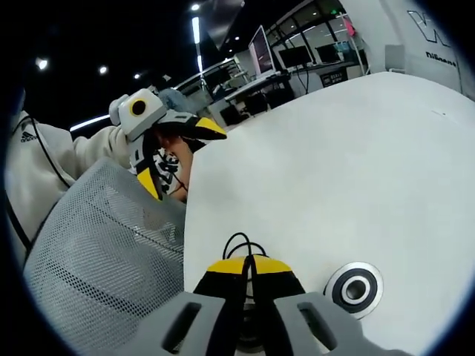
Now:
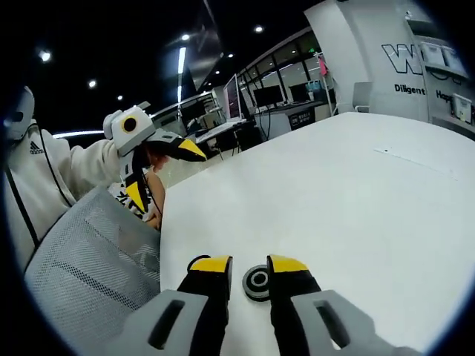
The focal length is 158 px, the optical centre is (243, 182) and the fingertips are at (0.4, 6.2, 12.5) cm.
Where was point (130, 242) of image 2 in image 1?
[150, 219]
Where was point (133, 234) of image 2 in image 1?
[152, 212]
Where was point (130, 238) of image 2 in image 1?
[150, 216]
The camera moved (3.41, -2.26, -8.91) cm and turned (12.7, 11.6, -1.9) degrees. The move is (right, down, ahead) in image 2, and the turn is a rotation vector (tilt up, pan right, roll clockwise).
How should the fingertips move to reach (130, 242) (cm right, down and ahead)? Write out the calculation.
Match in image 1: (150, 219)
Lens distortion: too large to triangulate
Depth by eye ≈ 23.2 cm
Right of the camera ≈ -22.2 cm
Down from the camera ≈ 11.7 cm
Offset = (right, down, depth) - fingertips = (-22.2, 11.7, 23.2) - (0.4, 6.2, 12.5) = (-22.6, 5.5, 10.7) cm
Between the fingers? no
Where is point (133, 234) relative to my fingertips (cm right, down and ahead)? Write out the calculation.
Match in image 1: (152, 212)
Lens distortion: too large to triangulate
Depth by eye ≈ 25.3 cm
Right of the camera ≈ -22.8 cm
Down from the camera ≈ 10.9 cm
Offset = (right, down, depth) - fingertips = (-22.8, 10.9, 25.3) - (0.4, 6.2, 12.5) = (-23.2, 4.7, 12.8) cm
Between the fingers? no
